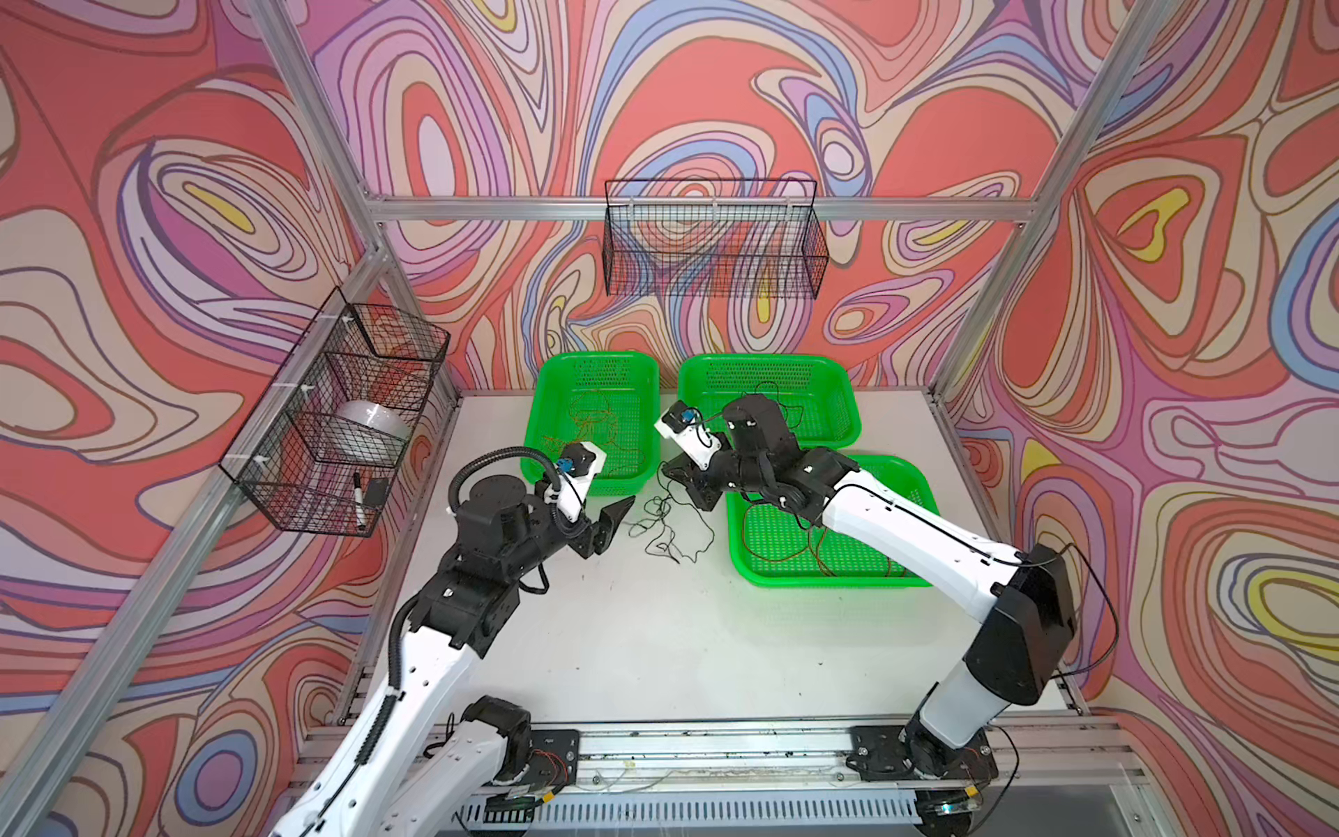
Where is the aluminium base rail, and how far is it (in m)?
(761, 775), 0.735 m
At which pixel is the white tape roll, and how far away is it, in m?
(362, 426), 0.707 m
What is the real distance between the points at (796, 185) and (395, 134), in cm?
69.1
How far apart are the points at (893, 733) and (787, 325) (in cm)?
80.8
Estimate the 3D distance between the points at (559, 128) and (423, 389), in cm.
48.7
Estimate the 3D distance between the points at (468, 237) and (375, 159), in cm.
18.2
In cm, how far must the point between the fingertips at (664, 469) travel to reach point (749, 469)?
17.3
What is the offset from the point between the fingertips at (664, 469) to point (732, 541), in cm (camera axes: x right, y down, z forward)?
11.5, 12.9, 9.7
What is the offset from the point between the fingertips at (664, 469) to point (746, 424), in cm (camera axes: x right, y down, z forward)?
10.1, -6.3, -17.5
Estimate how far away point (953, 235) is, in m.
1.00
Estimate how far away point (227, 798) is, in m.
0.62
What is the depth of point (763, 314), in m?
1.14
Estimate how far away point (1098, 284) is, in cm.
81.7
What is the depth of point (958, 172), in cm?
91.9
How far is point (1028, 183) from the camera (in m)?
0.92
